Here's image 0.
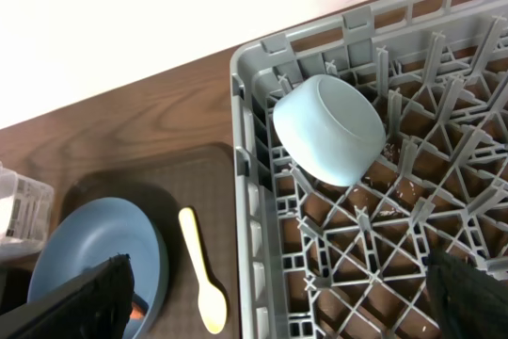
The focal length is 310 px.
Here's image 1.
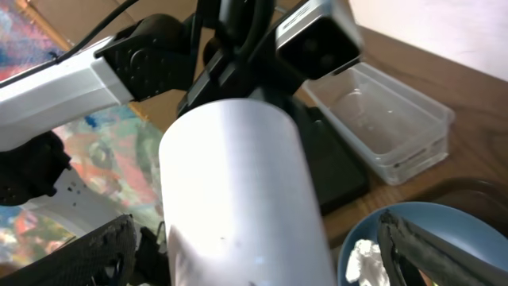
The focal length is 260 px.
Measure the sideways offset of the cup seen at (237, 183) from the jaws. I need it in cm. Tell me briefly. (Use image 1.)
I'd say 0.5 centimetres left.
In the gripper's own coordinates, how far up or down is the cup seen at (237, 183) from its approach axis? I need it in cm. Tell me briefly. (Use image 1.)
I'd say 2.0 centimetres up.
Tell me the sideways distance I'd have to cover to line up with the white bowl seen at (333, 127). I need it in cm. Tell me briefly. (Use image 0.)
That's 5.3 centimetres right.
